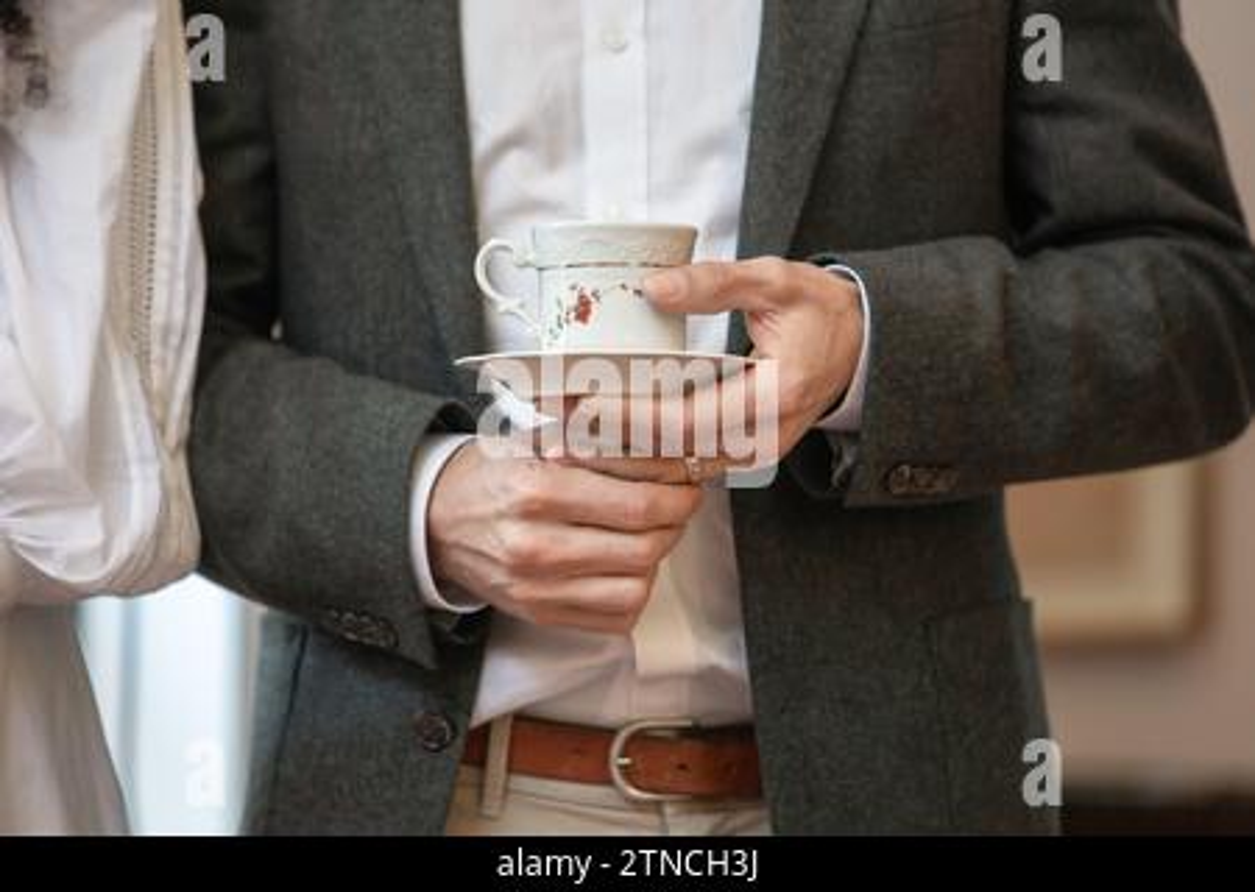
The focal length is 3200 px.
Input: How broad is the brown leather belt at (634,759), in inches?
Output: That'd be about 1.6 inches.
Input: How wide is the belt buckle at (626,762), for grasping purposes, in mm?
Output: My estimate is 45 millimeters.
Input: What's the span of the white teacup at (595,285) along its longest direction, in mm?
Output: 104 millimeters, roughly.
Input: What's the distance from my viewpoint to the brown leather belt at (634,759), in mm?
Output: It's about 1719 millimeters away.
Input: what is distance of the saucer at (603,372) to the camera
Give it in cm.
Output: It's roughly 154.8 centimeters from the lens.
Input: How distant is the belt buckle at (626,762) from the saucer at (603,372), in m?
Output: ~0.268 meters
